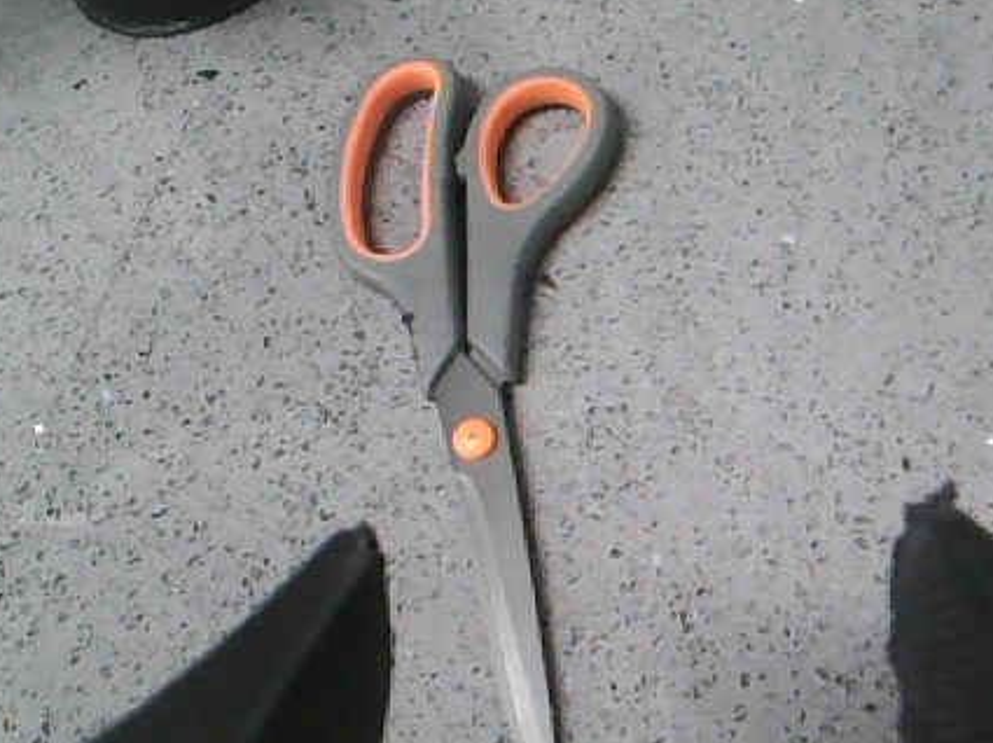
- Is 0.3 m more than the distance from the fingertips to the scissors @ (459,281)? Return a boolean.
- True
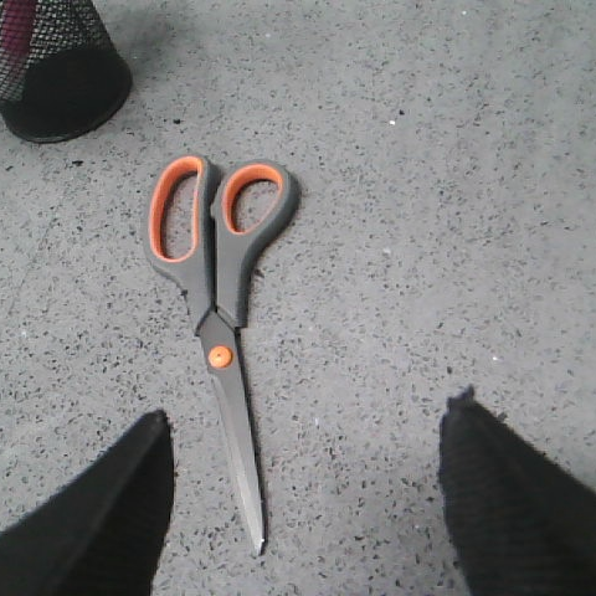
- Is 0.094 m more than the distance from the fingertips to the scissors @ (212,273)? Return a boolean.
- False
